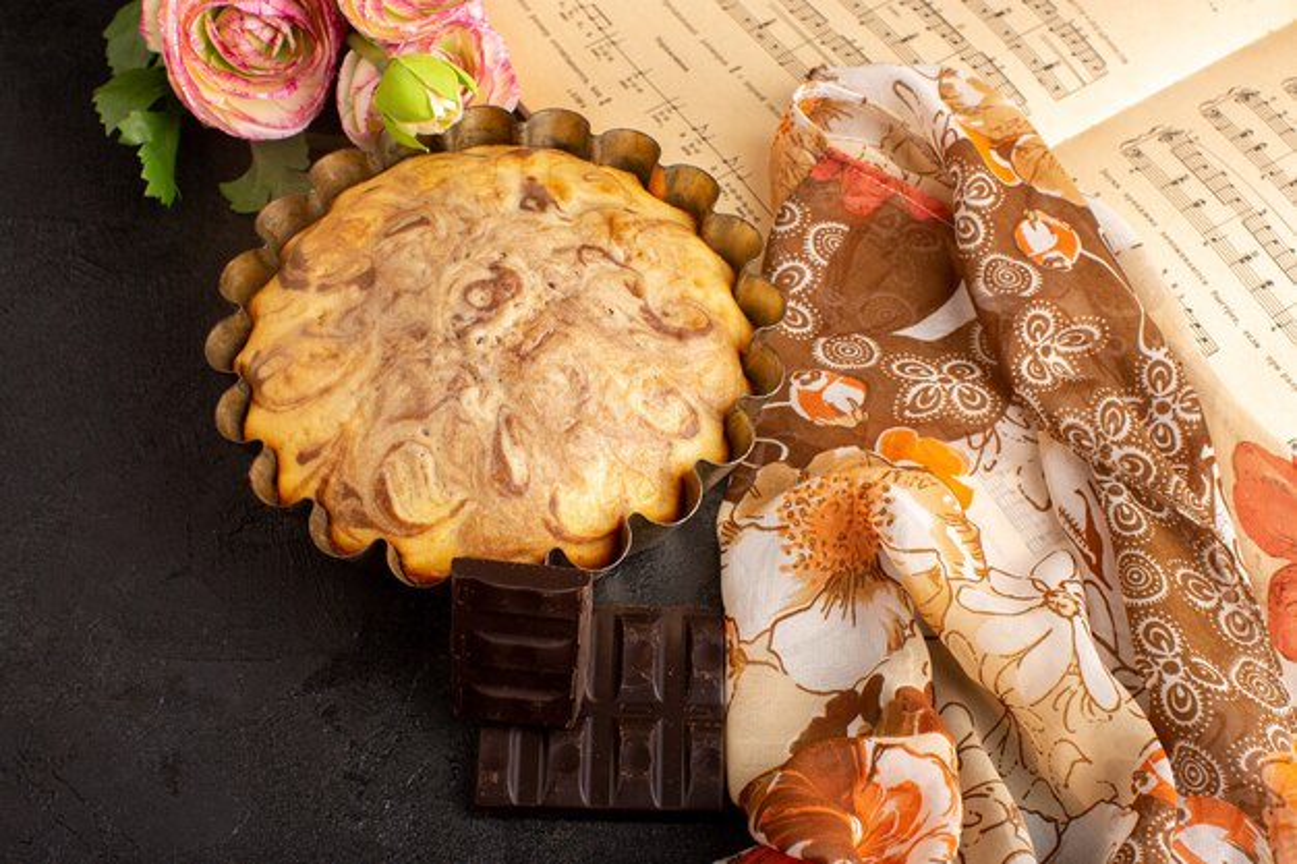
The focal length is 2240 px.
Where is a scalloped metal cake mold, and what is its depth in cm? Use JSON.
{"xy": [525, 135], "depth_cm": 90.6}
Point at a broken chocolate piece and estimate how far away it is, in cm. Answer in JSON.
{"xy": [624, 724], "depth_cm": 85.5}
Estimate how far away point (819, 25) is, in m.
1.052
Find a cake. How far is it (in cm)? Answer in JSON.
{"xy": [492, 361], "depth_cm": 83.0}
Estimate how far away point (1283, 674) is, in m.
0.888
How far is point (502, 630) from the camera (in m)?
0.818
